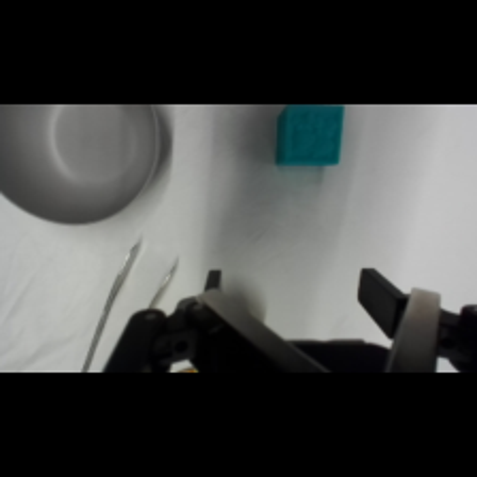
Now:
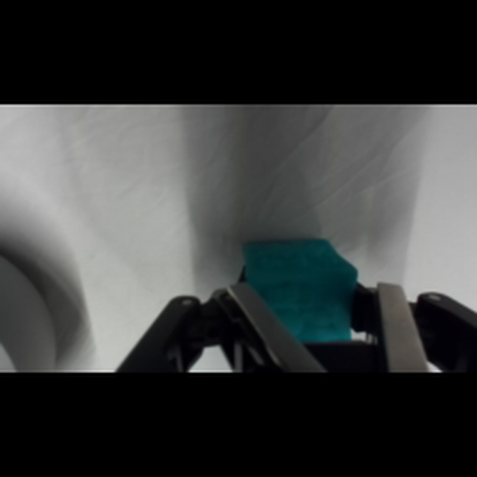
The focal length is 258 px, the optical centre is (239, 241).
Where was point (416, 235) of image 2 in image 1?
[374, 129]
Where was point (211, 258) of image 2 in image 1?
[257, 125]
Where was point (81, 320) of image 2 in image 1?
[167, 155]
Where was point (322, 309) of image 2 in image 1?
[322, 131]
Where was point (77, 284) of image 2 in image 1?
[171, 129]
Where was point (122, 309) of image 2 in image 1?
[195, 151]
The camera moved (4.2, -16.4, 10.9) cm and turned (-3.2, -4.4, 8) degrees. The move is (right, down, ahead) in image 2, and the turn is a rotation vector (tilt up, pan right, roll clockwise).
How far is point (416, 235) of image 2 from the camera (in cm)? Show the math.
Match in image 1: (374, 129)
Lens distortion: small
Corrected for the turn = (374, 129) rotated by (3.2, 4.4, -8) degrees = (385, 85)
Disparity in y = 85 - 235 = -150 px
Pixels from centre = 85 - 241 = -156 px
Depth = (focal length × move down - pixels from centre × move ahead) / disparity = (258 × (-16.4) - (-156) × 10.9) / (-150) = (-4231.2 - (-1700.4)) / (-150) = -2530.8 / (-150) = 16.9 cm
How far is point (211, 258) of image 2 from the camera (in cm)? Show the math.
Match in image 1: (257, 125)
Lens distortion: small
Corrected for the turn = (257, 125) rotated by (3.2, 4.4, -8) degrees = (260, 104)
Disparity in y = 104 - 258 = -154 px
Pixels from centre = 104 - 241 = -137 px
Depth = (focal length × move down - pixels from centre × move ahead) / disparity = (258 × (-16.4) - (-137) × 10.9) / (-154) = (-4231.2 - (-1493.3)) / (-154) = -2737.9 / (-154) = 17.8 cm
